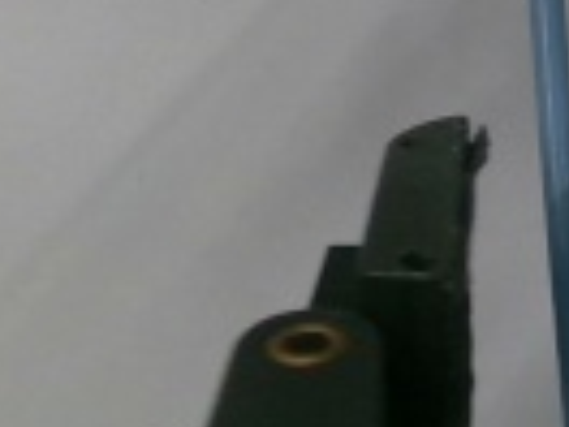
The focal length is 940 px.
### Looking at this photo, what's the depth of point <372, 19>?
about 6.9 in

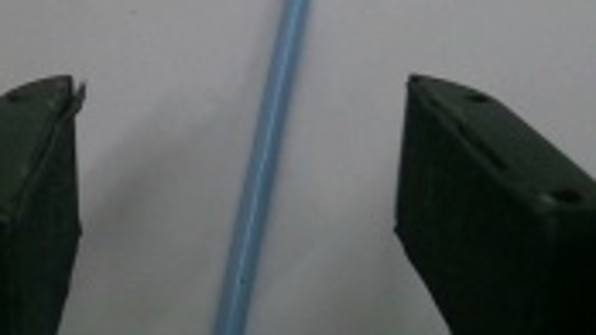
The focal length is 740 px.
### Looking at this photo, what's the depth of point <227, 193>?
about 4.8 in

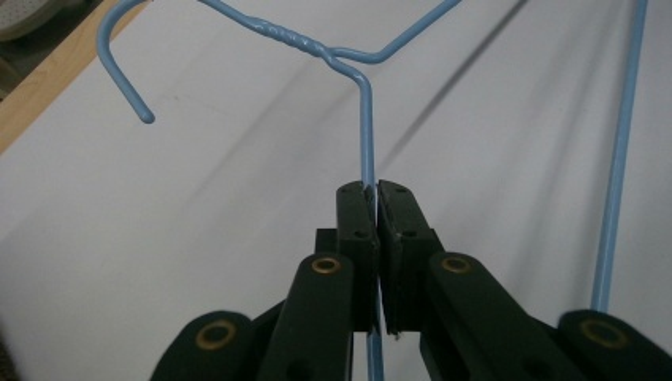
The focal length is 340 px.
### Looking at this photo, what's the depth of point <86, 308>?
about 7.3 in

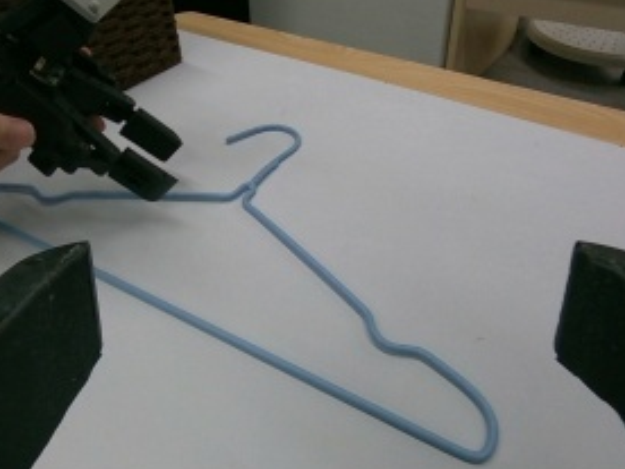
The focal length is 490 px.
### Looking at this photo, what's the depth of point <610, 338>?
about 3.3 in

